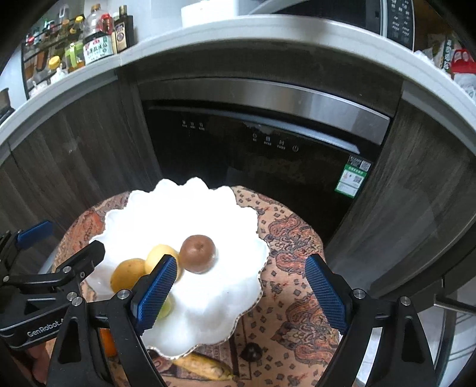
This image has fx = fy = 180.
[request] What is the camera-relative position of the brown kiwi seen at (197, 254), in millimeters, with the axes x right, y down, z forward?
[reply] -58, 65, 233
